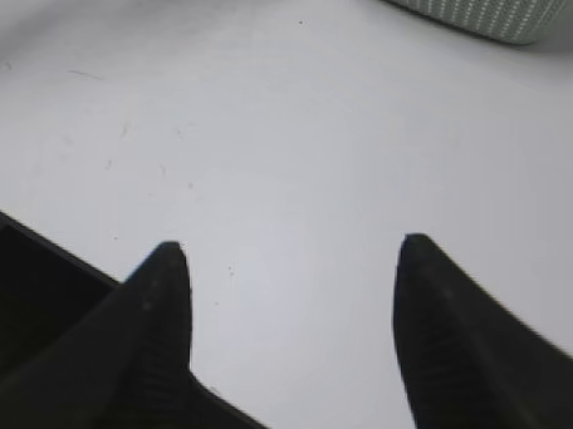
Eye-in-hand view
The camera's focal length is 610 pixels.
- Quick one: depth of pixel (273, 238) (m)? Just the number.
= 0.391
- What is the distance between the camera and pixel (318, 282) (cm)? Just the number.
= 37.5
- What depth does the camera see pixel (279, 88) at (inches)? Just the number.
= 18.2
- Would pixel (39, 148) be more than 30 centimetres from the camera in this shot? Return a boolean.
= True
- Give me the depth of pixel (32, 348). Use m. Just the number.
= 1.058
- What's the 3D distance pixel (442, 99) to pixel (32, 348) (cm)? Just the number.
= 86.0
